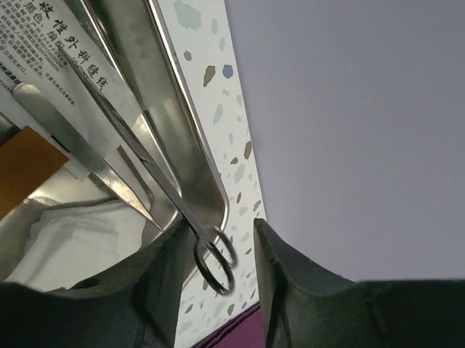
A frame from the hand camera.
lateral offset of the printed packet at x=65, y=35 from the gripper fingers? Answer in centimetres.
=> 7.1 centimetres left
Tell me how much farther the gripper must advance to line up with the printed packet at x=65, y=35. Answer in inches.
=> 2.2 inches
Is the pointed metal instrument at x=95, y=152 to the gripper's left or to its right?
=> left
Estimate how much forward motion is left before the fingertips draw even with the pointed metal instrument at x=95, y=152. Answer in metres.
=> 0.036 metres
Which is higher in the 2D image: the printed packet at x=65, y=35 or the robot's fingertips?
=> the printed packet at x=65, y=35
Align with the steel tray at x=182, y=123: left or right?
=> left
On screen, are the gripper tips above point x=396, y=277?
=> yes
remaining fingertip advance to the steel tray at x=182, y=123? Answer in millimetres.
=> 61 millimetres
